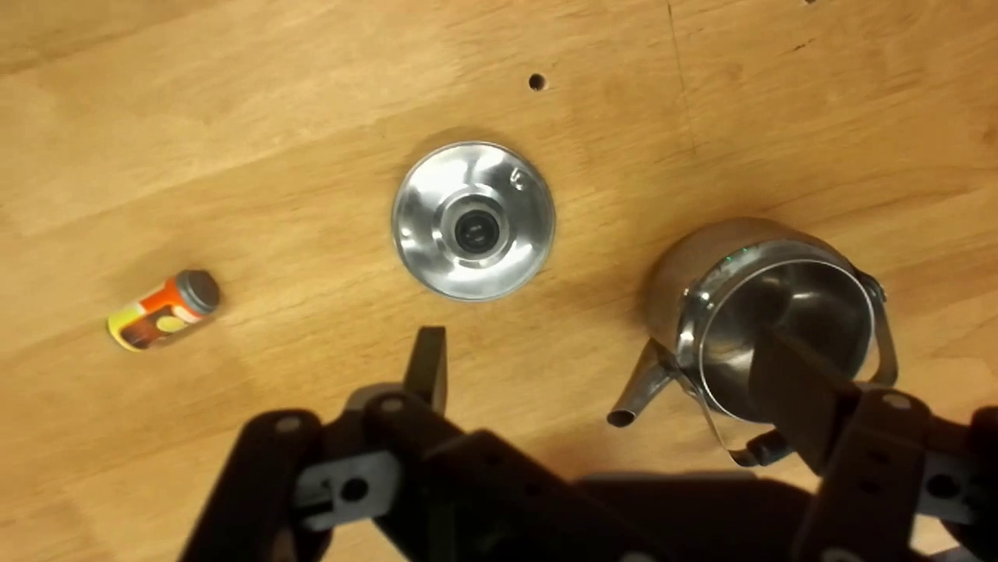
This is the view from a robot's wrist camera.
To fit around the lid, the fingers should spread 9.5 centimetres.
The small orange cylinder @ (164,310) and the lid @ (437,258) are 15.3 centimetres apart.
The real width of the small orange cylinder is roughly 2.6 centimetres.
